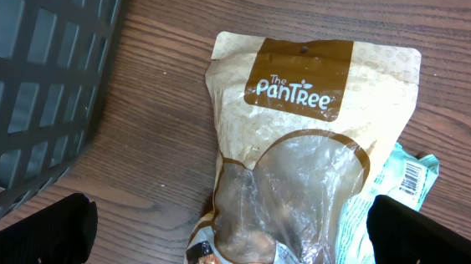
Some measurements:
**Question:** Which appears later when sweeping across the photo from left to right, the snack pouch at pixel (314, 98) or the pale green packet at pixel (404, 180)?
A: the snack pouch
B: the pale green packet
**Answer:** B

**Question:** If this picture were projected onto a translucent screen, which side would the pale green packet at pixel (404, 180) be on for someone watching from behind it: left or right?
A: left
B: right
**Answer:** A

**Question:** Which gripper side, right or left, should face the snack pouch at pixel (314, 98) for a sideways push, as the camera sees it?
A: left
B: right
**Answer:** B

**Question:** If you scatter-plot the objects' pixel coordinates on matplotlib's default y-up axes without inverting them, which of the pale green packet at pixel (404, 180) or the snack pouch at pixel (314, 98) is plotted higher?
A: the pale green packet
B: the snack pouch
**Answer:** A

